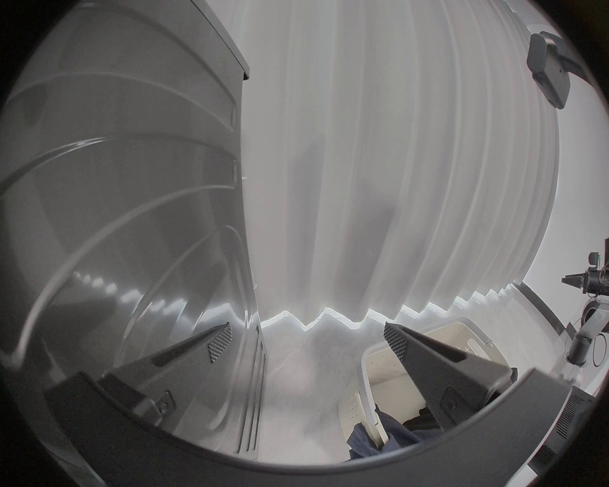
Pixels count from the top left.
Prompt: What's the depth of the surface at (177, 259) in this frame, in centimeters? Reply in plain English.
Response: The surface at (177, 259) lies at roughly 11.5cm from the camera.

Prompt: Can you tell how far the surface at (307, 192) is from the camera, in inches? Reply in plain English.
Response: Seen from the camera, the surface at (307, 192) lies at a depth of 17.8in.

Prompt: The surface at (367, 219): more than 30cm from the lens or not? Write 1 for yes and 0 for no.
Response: 1

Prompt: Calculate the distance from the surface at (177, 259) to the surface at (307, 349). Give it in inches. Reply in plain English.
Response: The surface at (307, 349) lies at a distance from the surface at (177, 259) of about 26.0in.

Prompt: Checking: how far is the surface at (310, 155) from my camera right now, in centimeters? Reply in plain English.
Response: Seen from the camera, the surface at (310, 155) lies at a depth of 40.6cm.

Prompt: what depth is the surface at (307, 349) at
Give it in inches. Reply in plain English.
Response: The distance from the camera to the surface at (307, 349) is 23.9in.

